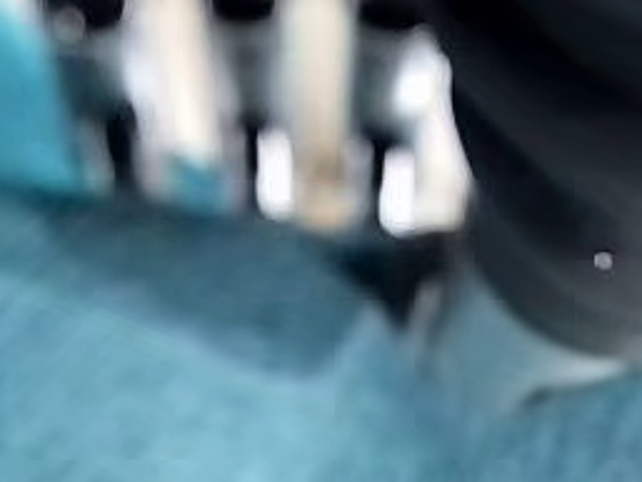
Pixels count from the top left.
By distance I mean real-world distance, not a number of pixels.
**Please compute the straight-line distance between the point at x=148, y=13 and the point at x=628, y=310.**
7.2 centimetres

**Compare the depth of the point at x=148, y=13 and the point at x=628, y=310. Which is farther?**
the point at x=148, y=13

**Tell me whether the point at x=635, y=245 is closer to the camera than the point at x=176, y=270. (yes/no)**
yes

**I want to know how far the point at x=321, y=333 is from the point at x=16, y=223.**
3.7 centimetres

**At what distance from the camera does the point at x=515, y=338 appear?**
8.3 centimetres

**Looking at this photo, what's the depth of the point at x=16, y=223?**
9.0 centimetres

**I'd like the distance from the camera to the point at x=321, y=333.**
9.4 centimetres

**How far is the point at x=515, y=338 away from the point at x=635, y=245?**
2.0 centimetres

